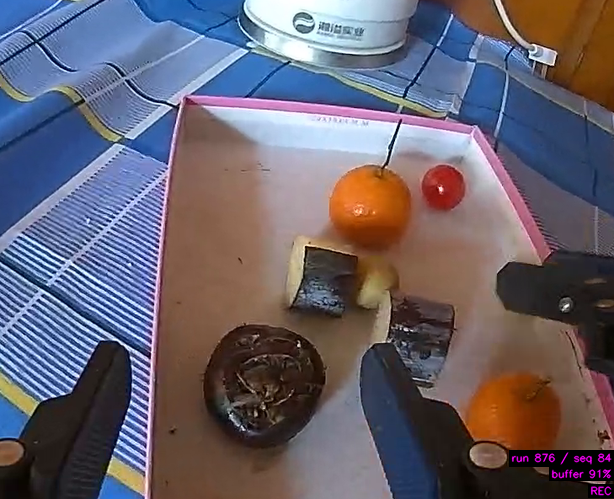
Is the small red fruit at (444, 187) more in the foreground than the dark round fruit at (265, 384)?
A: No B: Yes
A
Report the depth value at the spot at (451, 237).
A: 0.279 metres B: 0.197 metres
A
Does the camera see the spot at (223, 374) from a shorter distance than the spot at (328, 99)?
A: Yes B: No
A
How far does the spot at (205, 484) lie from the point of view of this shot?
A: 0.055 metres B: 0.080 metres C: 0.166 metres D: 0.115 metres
C
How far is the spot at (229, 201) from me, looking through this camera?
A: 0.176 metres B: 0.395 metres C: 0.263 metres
C
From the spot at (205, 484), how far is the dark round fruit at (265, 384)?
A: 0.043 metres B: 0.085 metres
A
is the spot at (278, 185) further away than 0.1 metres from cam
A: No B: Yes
B
